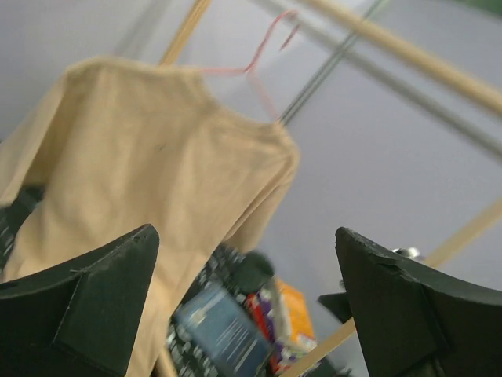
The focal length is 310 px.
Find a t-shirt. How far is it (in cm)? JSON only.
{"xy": [150, 181], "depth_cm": 51.1}
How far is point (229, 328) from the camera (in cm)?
66.5
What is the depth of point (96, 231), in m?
0.505
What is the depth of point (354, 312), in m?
0.123
